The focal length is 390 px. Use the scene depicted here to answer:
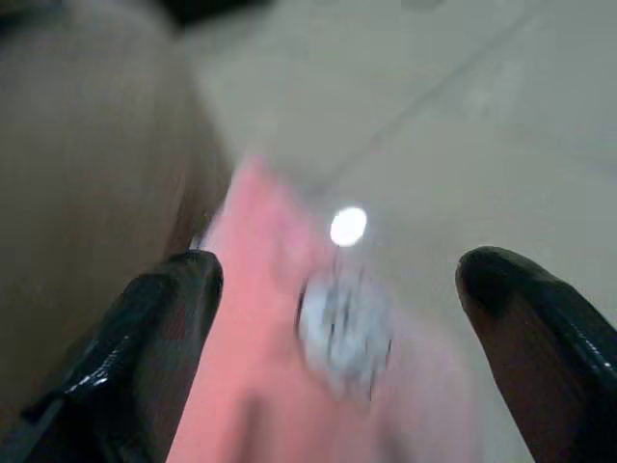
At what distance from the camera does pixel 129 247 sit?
0.718 ft

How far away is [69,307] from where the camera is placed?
0.186m

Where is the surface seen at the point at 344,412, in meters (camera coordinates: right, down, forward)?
(0.017, 0.091, 0.199)

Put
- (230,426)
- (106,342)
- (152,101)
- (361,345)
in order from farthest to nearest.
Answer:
(152,101)
(361,345)
(230,426)
(106,342)

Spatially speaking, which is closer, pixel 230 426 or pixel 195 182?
pixel 230 426

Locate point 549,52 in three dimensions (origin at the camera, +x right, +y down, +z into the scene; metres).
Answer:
(0.524, -0.391, 0.854)

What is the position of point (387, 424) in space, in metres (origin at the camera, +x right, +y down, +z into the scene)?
(0.043, 0.108, 0.219)

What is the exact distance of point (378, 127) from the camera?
0.816 m

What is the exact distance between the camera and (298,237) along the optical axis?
23.9cm

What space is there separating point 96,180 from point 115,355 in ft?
0.635

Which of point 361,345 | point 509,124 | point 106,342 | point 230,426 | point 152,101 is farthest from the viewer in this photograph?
point 509,124

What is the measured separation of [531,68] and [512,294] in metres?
0.945

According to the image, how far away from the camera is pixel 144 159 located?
0.254m

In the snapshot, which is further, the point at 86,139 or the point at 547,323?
the point at 86,139

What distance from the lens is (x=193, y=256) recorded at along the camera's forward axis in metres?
0.096

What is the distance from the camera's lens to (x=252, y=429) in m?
0.175

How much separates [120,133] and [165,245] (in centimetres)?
8.0

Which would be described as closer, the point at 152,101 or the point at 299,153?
the point at 152,101

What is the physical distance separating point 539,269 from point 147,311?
7.8cm

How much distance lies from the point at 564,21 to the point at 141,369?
1152 millimetres

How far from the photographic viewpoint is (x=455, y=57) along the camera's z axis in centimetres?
89.5

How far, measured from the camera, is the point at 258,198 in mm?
237

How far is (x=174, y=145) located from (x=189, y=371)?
240 millimetres
